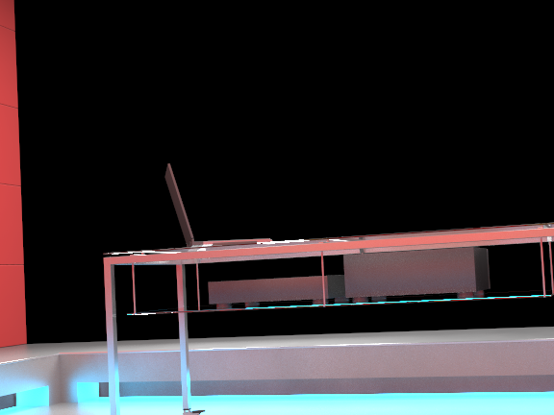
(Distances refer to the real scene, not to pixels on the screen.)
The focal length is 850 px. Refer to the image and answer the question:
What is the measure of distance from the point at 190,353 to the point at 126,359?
36cm

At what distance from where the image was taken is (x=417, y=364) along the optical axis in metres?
3.77

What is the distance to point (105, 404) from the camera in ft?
13.9

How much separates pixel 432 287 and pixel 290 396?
162 cm

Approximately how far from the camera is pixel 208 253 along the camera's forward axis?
9.24 feet

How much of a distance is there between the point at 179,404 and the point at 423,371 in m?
1.18

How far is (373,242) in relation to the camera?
2.62 m

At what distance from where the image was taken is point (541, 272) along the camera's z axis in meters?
4.36

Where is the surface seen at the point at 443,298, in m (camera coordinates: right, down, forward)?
(0.53, 0.29, 2.68)

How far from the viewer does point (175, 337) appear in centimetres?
509

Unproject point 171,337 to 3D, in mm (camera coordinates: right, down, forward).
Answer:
(-624, 777, 5103)

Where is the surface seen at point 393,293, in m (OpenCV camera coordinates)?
(0.38, 0.28, 2.74)

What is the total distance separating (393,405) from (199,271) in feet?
5.91

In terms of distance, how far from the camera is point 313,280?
284cm

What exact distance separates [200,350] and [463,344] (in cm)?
128

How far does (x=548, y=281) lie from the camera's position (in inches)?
171

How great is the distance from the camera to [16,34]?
5.63 meters
